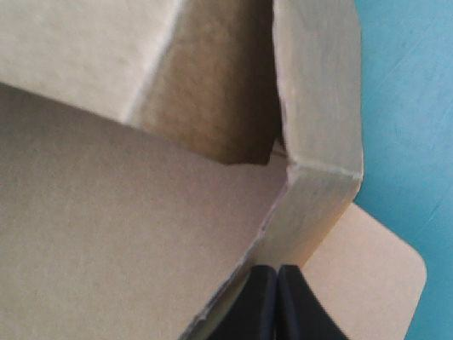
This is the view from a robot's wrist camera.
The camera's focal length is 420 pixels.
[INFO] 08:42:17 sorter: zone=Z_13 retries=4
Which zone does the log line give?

Z_13

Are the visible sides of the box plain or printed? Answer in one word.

Plain

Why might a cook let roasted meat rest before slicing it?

Resting helps the meat keep more of its juices when it is cut.

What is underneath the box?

The box is on a blue surface.

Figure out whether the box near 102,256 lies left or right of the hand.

left

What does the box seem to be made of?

It seems to be made of cardboard.

